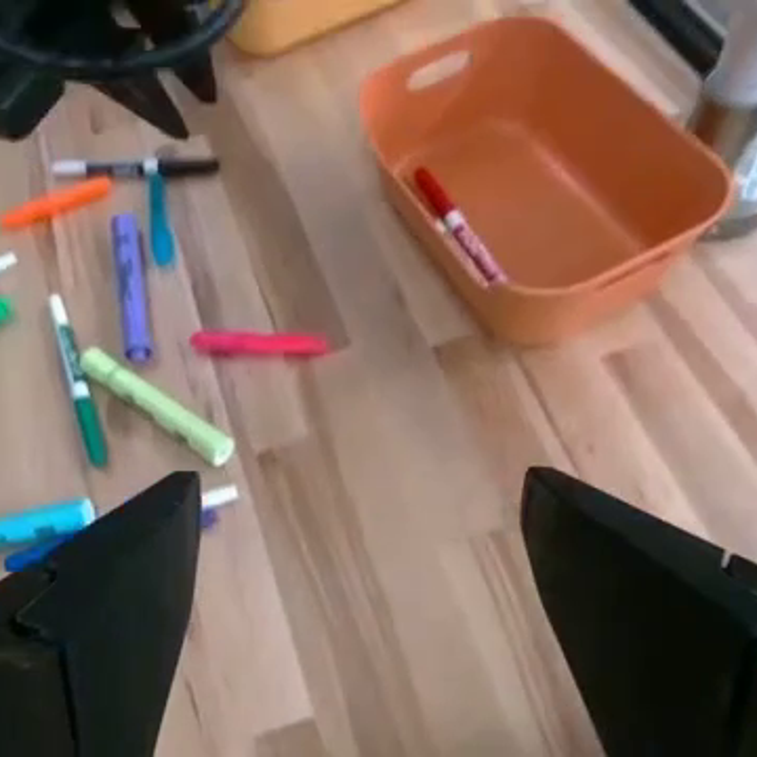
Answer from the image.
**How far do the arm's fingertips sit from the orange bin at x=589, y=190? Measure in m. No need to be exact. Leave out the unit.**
0.42

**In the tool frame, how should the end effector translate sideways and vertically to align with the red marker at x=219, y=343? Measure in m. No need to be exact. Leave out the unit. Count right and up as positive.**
[-0.07, -0.08]

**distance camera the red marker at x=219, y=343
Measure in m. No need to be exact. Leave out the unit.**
0.43

